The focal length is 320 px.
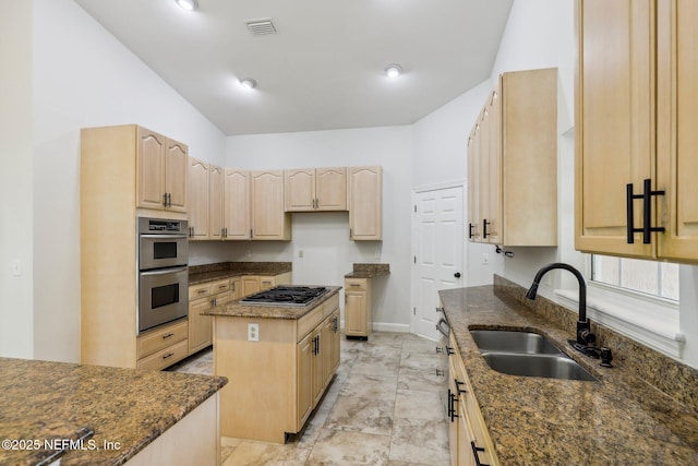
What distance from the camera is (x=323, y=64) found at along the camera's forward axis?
12.2 feet

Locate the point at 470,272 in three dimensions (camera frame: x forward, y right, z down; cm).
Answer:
(387, 149, 48)

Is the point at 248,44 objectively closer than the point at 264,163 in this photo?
Yes

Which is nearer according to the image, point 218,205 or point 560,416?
point 560,416

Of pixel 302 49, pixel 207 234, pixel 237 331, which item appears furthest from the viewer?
pixel 207 234

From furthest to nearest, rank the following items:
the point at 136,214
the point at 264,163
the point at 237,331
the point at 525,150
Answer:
the point at 264,163 > the point at 136,214 > the point at 237,331 > the point at 525,150

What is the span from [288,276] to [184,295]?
1.80 metres

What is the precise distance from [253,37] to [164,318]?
9.98 feet

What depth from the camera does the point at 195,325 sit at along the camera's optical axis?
379cm

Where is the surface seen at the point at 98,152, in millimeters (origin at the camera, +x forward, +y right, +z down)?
(2914, -2305, -743)

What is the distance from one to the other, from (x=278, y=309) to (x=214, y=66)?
3153 mm

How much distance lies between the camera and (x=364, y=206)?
467cm

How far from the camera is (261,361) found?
223 centimetres

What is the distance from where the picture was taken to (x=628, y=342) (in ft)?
3.86

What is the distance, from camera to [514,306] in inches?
92.2

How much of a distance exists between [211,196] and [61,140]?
1907 millimetres

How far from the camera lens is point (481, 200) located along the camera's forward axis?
2484 mm

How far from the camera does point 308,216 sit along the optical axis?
5188mm

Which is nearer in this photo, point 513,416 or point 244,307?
point 513,416

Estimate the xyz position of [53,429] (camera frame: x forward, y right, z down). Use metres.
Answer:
(0.75, -0.70, 0.47)

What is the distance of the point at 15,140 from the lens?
2.55m

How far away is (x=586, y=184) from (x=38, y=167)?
3.65 metres

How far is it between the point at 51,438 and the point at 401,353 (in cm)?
369
